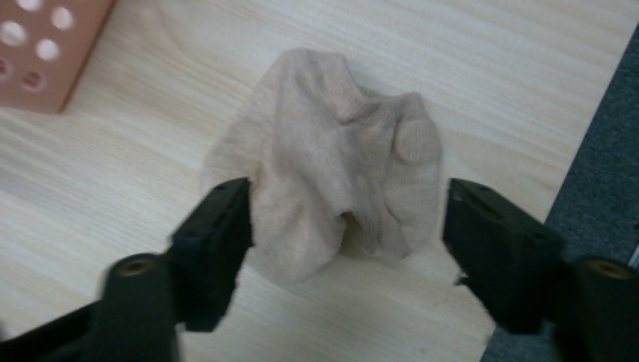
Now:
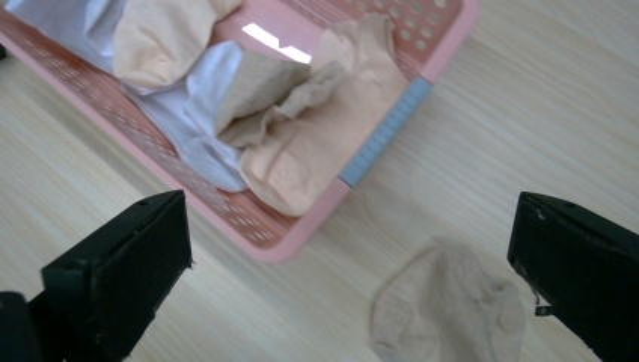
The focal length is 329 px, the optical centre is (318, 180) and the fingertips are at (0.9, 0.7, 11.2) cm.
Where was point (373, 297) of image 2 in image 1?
[202, 166]
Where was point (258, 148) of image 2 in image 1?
out of view
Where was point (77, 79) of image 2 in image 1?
out of view
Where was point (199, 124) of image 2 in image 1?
out of view
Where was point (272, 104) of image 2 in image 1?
out of view
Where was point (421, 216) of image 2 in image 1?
[255, 21]
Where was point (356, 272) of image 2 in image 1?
[171, 134]
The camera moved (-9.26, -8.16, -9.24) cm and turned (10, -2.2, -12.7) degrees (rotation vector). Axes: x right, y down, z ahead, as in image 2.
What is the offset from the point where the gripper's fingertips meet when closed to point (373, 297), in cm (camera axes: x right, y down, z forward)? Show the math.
In image 1: (202, 166)
Lens distortion: small
Without the rotation = (202, 166) rotated by (-10, 2.2, 12.7) degrees = (215, 199)
Shift in x = 215 - 373 = -158 px
Pixels from centre = 215 - 318 = -103 px
Depth = (focal length * move right - pixels from centre * move ahead) / shift = (329 * (-9.26) - (-103) * (-9.24)) / (-158) = (-3046.54 - 951.72) / (-158) = -3998.26 / (-158) = 25.3 cm
Right of the camera = (x - centre x) * depth / focal length = (373 - 318) * 25.3 / 329 = 4.2 cm
Down from the camera = (y - centre y) * depth / focal length = (297 - 180) * 25.3 / 329 = 9.0 cm
Offset = (right, down, depth) - fingertips = (4.2, 9.0, 25.3) - (0.9, 0.7, 11.2) = (3.3, 8.3, 14.1) cm
Between the fingers? no
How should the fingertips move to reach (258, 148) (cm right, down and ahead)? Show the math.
In image 1: out of view, so can't triangulate
Estimated depth: about 26.8 cm
Right of the camera = (x - centre x) * depth / focal length = (258 - 318) * 26.8 / 329 = -4.9 cm
Down from the camera = (y - centre y) * depth / focal length = (148 - 180) * 26.8 / 329 = -2.6 cm
Offset = (right, down, depth) - fingertips = (-4.9, -2.6, 26.8) - (0.9, 0.7, 11.2) = (-5.8, -3.3, 15.6) cm
Between the fingers? no
